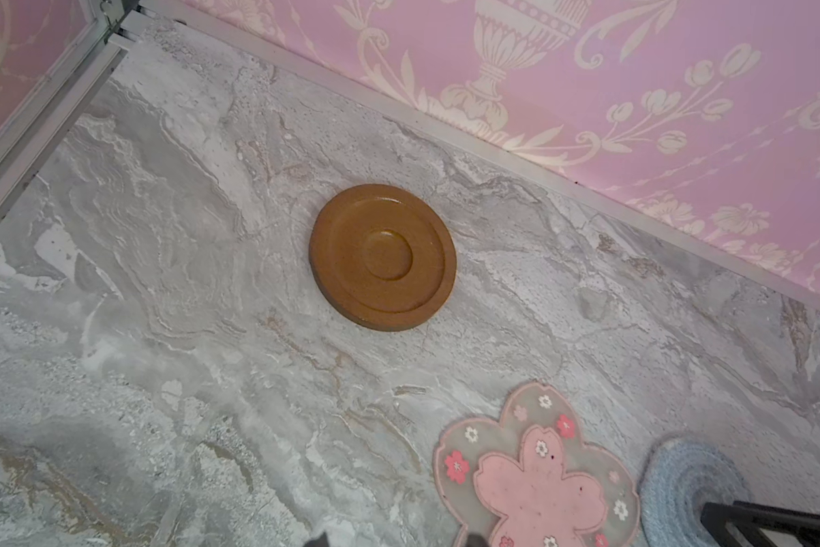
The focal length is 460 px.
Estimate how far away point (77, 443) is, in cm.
25.0
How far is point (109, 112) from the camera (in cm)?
32.6
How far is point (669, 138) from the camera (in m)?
0.394
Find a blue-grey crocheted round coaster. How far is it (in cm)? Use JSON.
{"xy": [690, 477], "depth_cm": 35.1}
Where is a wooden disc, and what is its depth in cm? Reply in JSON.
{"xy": [382, 241], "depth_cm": 34.5}
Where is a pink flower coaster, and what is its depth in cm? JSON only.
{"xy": [540, 490], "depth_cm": 31.3}
